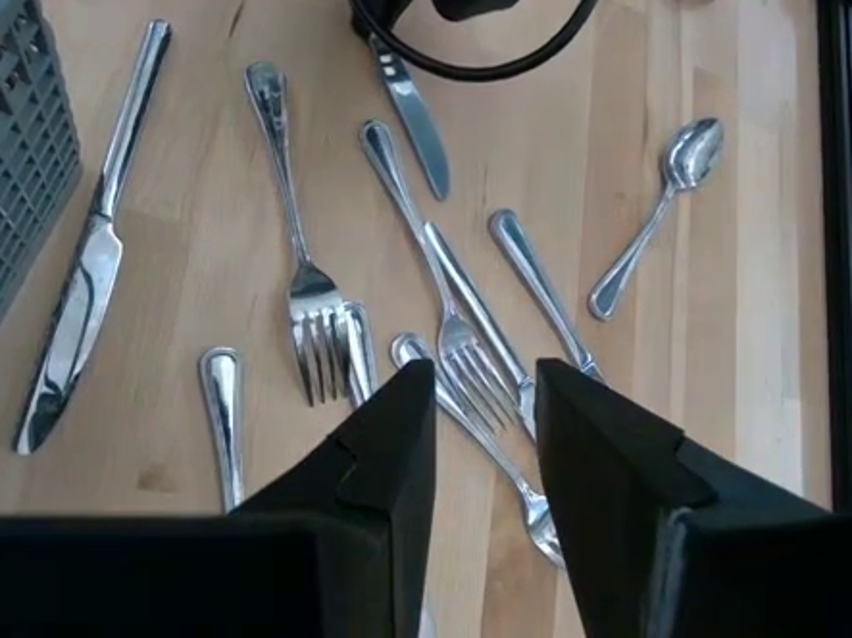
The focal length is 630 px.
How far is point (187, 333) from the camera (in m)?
0.308
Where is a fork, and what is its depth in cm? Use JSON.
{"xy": [318, 308], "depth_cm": 31.4}
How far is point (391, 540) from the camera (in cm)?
6.0
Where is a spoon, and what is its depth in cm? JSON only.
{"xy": [689, 158], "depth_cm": 44.7}
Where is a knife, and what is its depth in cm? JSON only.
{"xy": [100, 250], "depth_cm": 29.6}
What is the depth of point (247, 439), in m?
0.310
